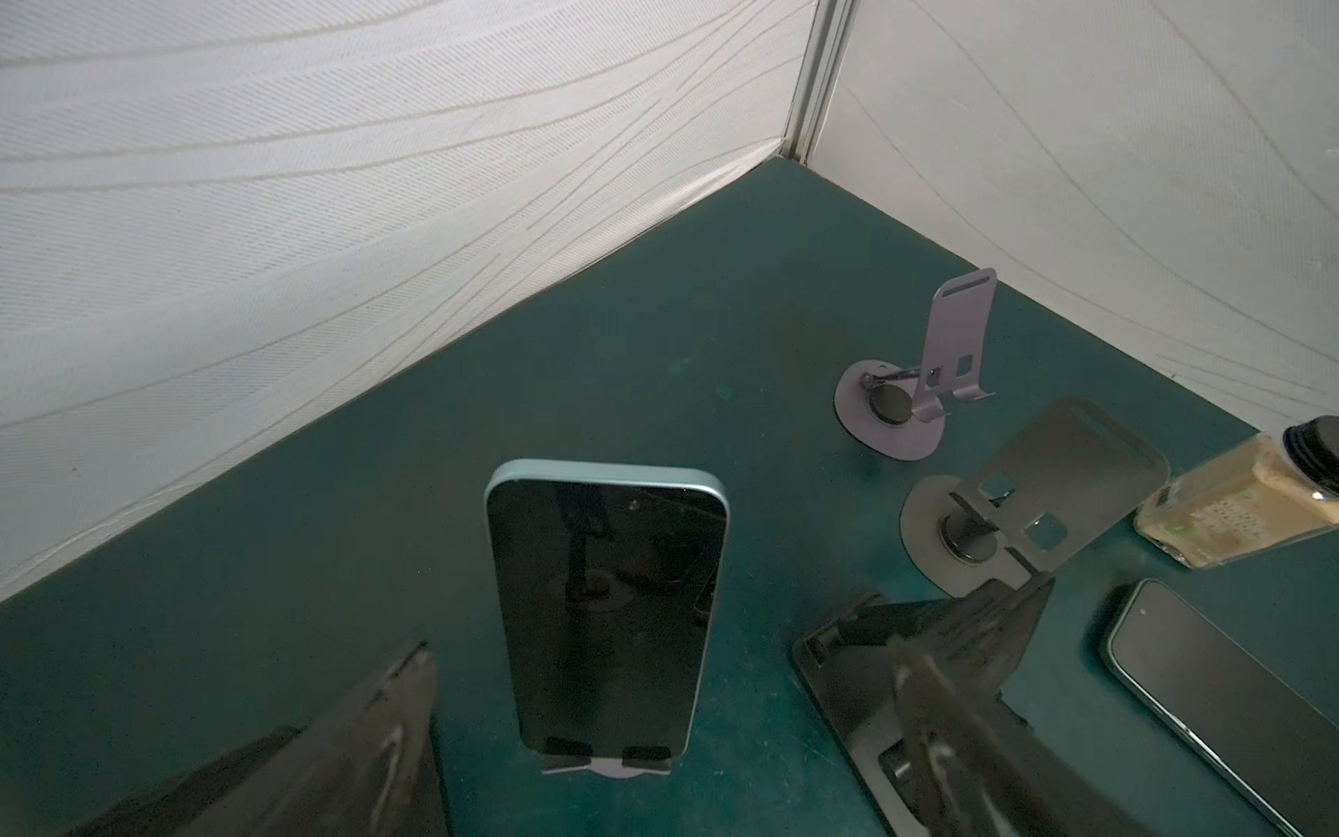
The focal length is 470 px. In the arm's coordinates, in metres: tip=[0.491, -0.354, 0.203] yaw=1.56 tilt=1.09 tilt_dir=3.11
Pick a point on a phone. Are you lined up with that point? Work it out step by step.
Phone: at (607, 538)
Spot straight below the gripper: (644, 716)
Error right in the image ≈ -0.012 m
Error up in the image ≈ 0.036 m
Image right, in the arm's axes = (cos(yaw), sin(yaw)) = (cos(1.56), sin(1.56)) = (0.011, 1.000)
Image up, in the arm's axes = (-sin(yaw), cos(yaw)) = (-1.000, 0.011)
Move = error right × image right + error up × image up = -0.012 × (0.011, 1.000) + 0.036 × (-1.000, 0.011) = (-0.036, -0.012) m
Target = tip + move = (0.491, -0.354) + (-0.036, -0.012) = (0.455, -0.366) m
Distance to move = √((-0.036)² + (-0.012)²) = 0.038 m
Lined up (within 0.02 m)? 0.038 ≥ 0.02, so no
